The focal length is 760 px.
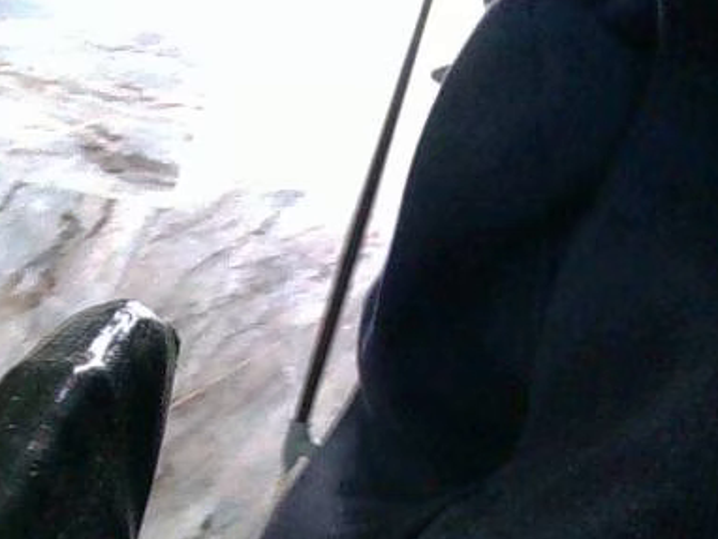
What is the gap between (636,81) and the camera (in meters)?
0.09

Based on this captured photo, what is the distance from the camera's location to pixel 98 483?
7.4 centimetres

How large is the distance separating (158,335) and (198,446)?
0.82m

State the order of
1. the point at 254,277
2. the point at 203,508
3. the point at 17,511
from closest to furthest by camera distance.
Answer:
the point at 17,511 < the point at 203,508 < the point at 254,277

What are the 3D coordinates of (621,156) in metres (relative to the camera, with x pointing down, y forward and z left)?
(-0.013, 0.088, -0.030)

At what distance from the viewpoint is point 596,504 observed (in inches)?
2.46

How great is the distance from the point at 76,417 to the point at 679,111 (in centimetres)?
6.8

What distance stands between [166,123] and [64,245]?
1.071 ft

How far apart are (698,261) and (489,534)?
0.03m

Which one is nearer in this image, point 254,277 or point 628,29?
point 628,29

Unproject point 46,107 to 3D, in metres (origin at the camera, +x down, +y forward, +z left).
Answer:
(-0.268, 1.283, 0.521)

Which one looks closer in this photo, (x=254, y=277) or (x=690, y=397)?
(x=690, y=397)

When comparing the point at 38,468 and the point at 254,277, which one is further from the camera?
the point at 254,277

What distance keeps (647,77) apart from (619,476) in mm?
46

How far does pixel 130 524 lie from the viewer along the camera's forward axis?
8.2 cm

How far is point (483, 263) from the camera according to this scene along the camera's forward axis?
3.82 inches

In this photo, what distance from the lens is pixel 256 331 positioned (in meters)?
1.01

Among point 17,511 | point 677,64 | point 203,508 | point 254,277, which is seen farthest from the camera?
point 254,277

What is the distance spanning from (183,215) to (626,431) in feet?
3.69

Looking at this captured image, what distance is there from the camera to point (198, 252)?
1.10 meters

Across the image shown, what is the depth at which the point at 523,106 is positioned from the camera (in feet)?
0.31

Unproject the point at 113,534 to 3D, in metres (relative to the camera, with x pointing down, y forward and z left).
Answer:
(0.027, 0.077, 0.025)

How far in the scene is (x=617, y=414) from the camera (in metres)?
0.07
